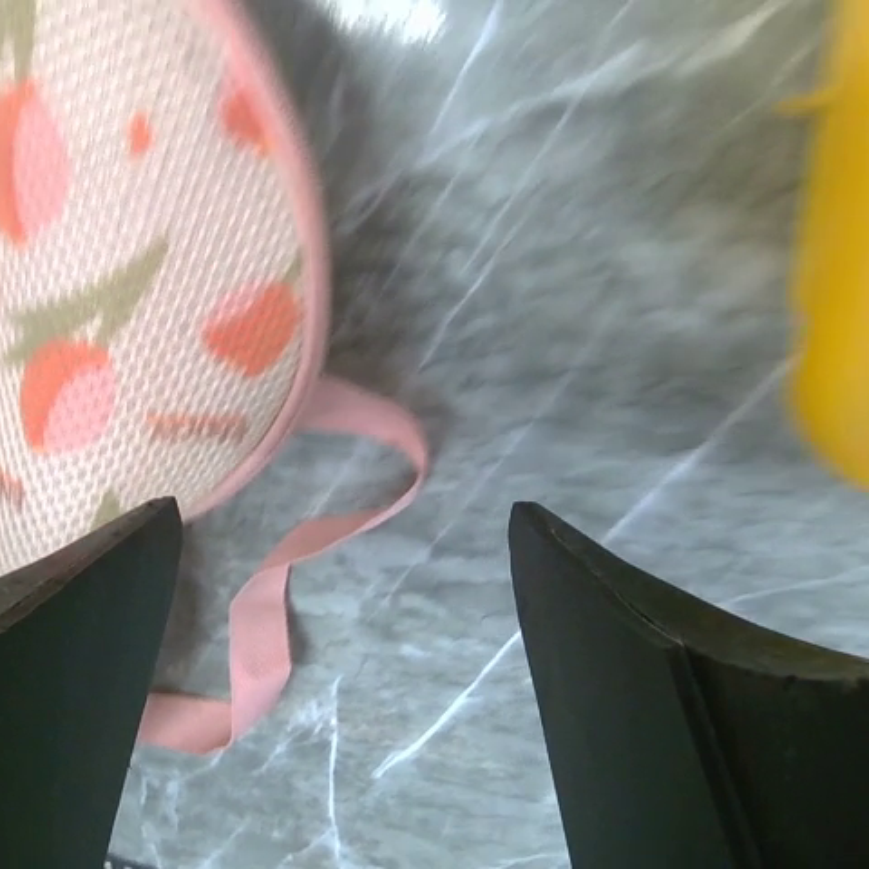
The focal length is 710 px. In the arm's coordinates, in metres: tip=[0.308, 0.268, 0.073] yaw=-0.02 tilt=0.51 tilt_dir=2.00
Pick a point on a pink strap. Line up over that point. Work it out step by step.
Pink strap: at (196, 725)
Going straight down, the gripper lands at: (398, 412)
Error right in the image: about -0.076 m
Error up in the image: about -0.137 m
Image right, in the arm's axes = (cos(yaw), sin(yaw)) = (cos(-0.02), sin(-0.02)) = (1.000, -0.020)
Image up, in the arm's axes = (-sin(yaw), cos(yaw)) = (0.020, 1.000)
Move = error right * image right + error up * image up = -0.076 * (1.000, -0.020) + (-0.137) * (0.020, 1.000) = (-0.079, -0.135) m
New position = tip + move = (0.308, 0.268) + (-0.079, -0.135) = (0.229, 0.133) m
Length of the move = sqrt((-0.079)^2 + (-0.135)^2) = 0.156 m
Already lined up (within 0.02 m)? 0.156 >= 0.02, so no
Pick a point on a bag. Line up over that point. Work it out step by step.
Bag: at (51, 239)
Going straight down, the gripper lands at: (398, 412)
Error right in the image: about -0.063 m
Error up in the image: about 0.054 m
Image right, in the arm's axes = (cos(yaw), sin(yaw)) = (cos(-0.02), sin(-0.02)) = (1.000, -0.020)
Image up, in the arm's axes = (-sin(yaw), cos(yaw)) = (0.020, 1.000)
Move = error right * image right + error up * image up = -0.063 * (1.000, -0.020) + 0.054 * (0.020, 1.000) = (-0.062, 0.055) m
New position = tip + move = (0.308, 0.268) + (-0.062, 0.055) = (0.246, 0.323) m
Length of the move = sqrt((-0.062)^2 + 0.055^2) = 0.083 m
Already lined up (within 0.02 m)? 0.083 >= 0.02, so no
